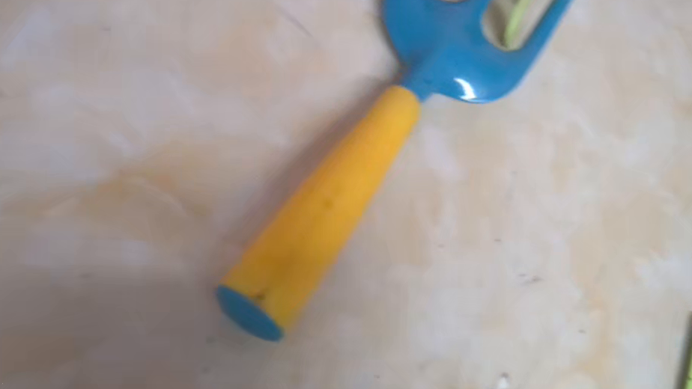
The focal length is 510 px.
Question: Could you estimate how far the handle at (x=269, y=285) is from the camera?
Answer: 15.0 cm, roughly.

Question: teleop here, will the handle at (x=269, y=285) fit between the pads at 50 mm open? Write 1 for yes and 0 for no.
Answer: 1

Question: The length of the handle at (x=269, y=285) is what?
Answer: Maybe 10.4 cm.

